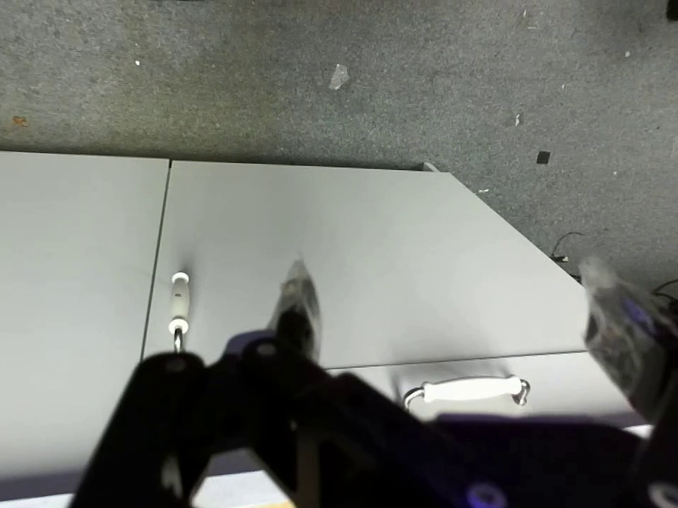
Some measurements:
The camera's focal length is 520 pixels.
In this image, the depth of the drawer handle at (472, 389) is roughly fifty centimetres.
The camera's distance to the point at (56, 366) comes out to forty-eight centimetres.
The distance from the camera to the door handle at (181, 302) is fifty-four centimetres.
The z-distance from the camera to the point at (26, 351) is forty-nine centimetres.
